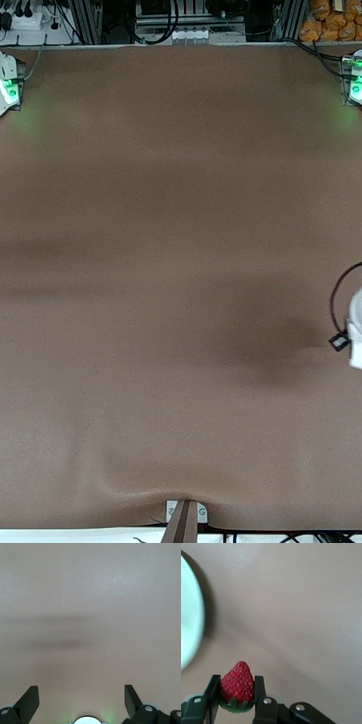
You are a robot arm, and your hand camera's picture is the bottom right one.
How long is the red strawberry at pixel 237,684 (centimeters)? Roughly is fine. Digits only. 4
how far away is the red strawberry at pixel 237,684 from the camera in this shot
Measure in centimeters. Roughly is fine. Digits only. 14
